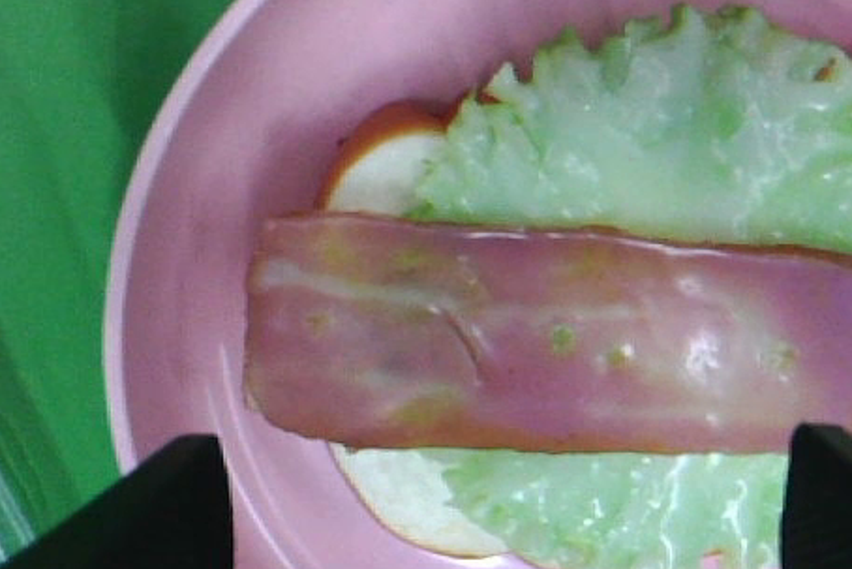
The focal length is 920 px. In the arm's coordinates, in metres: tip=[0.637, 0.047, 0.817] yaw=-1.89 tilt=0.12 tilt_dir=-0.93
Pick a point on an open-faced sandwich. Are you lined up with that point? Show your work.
Open-faced sandwich: at (560, 303)
Where the gripper would land: (479, 345)
Offset right in the image: about 0.015 m
Offset up in the image: about 0.008 m
Image right, in the arm's axes = (cos(yaw), sin(yaw)) = (cos(-1.89), sin(-1.89)) = (-0.314, -0.949)
Image up, in the arm's axes = (-sin(yaw), cos(yaw)) = (0.949, -0.314)
Move = offset right * image right + offset up * image up = 0.015 * (-0.314, -0.949) + 0.008 * (0.949, -0.314) = (0.003, -0.017) m
Goal = tip + move = (0.637, 0.047) + (0.003, -0.017) = (0.640, 0.030) m
Distance to move = sqrt(0.003^2 + (-0.017)^2) = 0.017 m
Lined up (within 0.02 m)? 0.017 < 0.02, so yes
